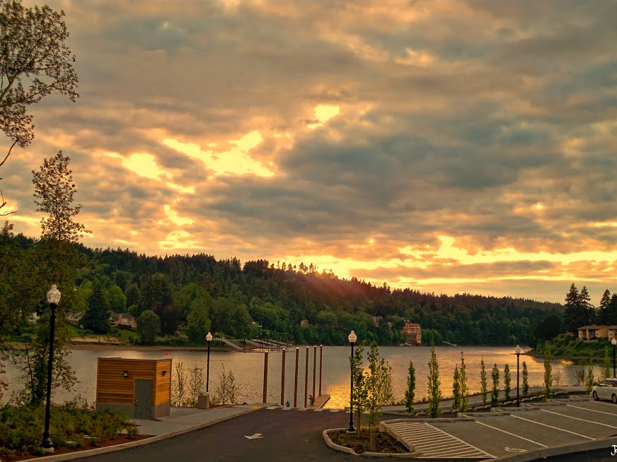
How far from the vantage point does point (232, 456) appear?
71.2 ft

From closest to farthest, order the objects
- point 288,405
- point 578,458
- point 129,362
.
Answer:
point 578,458, point 129,362, point 288,405

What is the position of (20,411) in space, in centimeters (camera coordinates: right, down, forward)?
(-1258, 791, 2548)

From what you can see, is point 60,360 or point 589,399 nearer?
point 60,360

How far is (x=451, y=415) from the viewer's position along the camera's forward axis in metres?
36.8

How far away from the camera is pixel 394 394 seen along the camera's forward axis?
77195 millimetres

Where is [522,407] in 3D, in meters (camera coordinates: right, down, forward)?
(13.42, 11.08, 37.36)

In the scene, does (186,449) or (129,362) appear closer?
(186,449)

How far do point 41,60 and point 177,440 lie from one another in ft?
71.3

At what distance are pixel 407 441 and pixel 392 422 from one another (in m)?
5.84

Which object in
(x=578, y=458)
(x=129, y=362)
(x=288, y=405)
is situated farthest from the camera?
(x=288, y=405)

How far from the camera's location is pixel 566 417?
3370 cm

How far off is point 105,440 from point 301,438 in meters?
8.55

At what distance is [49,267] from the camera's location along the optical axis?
3190 centimetres

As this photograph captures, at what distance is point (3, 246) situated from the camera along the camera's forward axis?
3072cm

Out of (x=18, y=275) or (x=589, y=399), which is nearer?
(x=18, y=275)

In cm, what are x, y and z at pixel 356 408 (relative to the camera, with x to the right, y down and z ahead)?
(232, 855, 2839)

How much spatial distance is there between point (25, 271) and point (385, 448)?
20483 millimetres

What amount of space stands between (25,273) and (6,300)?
174 cm

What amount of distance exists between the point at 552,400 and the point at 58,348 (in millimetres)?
32795

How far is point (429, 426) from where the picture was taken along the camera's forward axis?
30032mm

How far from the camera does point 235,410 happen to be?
3734cm

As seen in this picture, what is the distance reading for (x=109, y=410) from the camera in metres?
29.5
